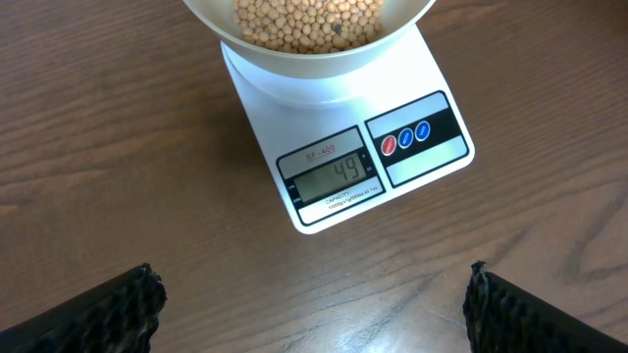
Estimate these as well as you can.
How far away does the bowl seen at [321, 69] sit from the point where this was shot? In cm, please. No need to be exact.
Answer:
Roughly 18cm from the viewpoint.
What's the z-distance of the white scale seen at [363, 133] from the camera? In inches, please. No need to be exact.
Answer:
The camera is 10in from the white scale seen at [363, 133].
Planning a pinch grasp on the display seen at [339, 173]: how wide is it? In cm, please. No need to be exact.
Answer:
That'd be about 2cm.
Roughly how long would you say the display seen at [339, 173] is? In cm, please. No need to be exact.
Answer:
5cm end to end.
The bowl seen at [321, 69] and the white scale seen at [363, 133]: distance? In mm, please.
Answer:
76mm
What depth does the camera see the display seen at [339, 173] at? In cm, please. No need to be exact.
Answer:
Its depth is about 24cm.
